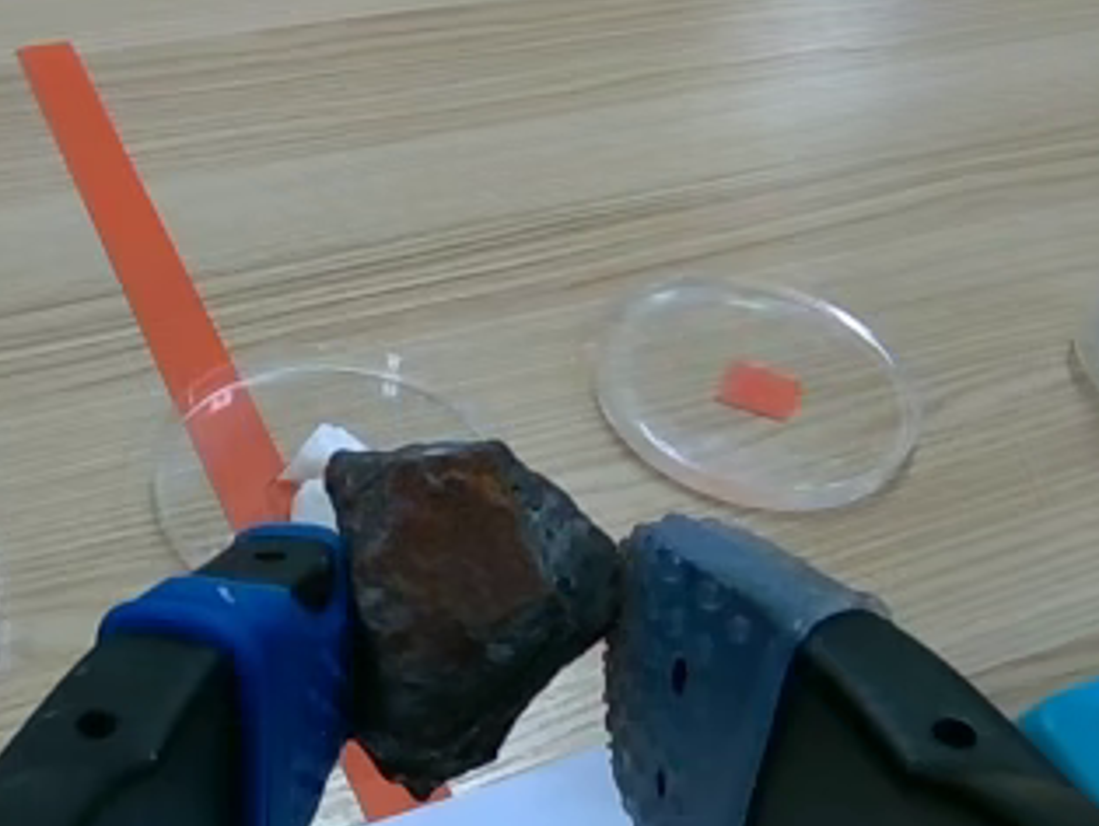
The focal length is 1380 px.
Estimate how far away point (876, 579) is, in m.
0.351
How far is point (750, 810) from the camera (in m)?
0.119
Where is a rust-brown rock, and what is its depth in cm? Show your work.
Location: (481, 579)
Endpoints: (357, 626), (618, 595)
Size in pixels = sqrt((618 - 357)**2 + (626 - 595)**2) = 263 px
Physical size ~ 2.5 cm
Distance = focal length * physical size / size in pixels = 1380 * 2.5 / 263 = 13.1 cm
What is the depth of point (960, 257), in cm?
44.5
